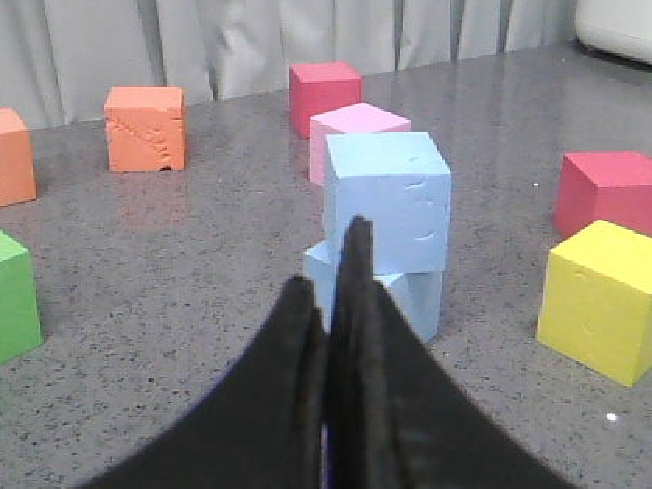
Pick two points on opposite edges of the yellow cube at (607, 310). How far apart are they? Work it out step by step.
Actual size ≈ 8.1 cm
Edges: (588, 364), (635, 234)
Size in the image = √((635 - 588)² + (364 - 234)²) = 138 px
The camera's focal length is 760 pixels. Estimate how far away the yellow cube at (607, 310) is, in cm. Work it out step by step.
Distance from the camera = focal length × actual size / size in the image = 760 × 8.1 / 138 = 44.6 cm
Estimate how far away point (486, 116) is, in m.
0.833
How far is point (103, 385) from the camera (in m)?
0.414
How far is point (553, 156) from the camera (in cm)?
73.4
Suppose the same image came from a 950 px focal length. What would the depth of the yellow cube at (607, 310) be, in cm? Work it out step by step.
Distance from the camera = focal length × actual size / size in the image = 950 × 8.1 / 138 = 55.8 cm
